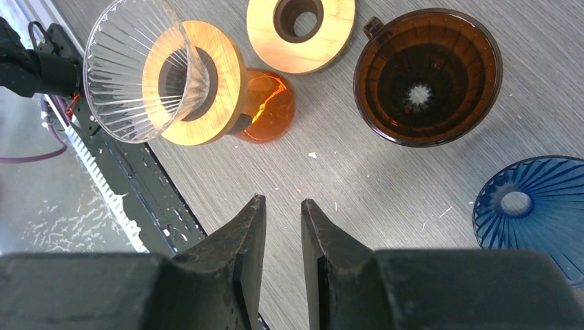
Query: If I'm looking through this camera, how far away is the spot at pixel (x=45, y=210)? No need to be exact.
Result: 553 mm
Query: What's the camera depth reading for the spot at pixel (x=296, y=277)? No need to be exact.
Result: 373 mm
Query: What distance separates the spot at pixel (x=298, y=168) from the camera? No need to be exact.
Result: 362 mm
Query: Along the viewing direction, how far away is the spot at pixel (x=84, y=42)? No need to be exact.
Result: 482 mm
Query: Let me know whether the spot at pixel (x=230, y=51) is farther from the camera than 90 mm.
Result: yes
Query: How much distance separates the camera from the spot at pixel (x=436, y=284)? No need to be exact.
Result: 32 mm
